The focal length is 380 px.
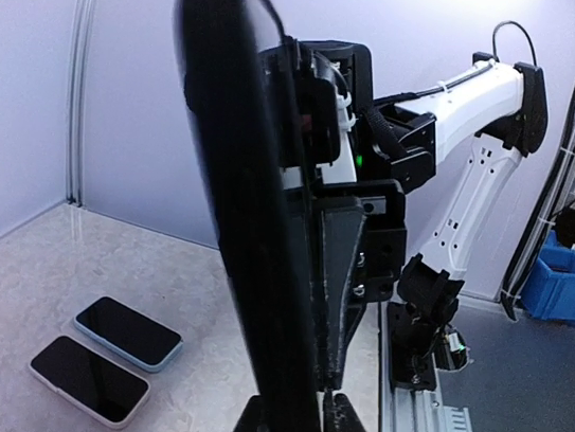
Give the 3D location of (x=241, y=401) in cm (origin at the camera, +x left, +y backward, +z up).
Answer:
(5.5, -40.3, -21.9)

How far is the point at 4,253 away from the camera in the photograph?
53.5 centimetres

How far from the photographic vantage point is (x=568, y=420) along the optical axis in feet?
1.336

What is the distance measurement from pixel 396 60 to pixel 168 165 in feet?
1.616

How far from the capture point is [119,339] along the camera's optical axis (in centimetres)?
43.5

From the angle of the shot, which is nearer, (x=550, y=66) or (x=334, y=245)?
(x=334, y=245)

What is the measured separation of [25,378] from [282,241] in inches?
18.36

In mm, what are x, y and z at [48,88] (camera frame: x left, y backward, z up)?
(496, -636, 267)

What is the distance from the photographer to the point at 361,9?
0.574 m

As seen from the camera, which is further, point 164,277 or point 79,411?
point 164,277

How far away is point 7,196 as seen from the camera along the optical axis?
1.964 feet

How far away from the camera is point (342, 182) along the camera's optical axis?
195mm

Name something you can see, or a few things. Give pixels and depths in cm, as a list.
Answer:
- white case (89, 376): 36.8 cm
- light blue case (128, 333): 44.9 cm
- edge-on black slab (255, 234): 4.9 cm

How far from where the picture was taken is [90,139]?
76.8 centimetres

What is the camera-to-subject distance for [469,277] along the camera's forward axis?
0.714 metres

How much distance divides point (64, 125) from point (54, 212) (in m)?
0.196

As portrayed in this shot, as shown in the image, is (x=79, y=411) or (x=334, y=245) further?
(x=79, y=411)

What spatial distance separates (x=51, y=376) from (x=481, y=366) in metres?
0.618
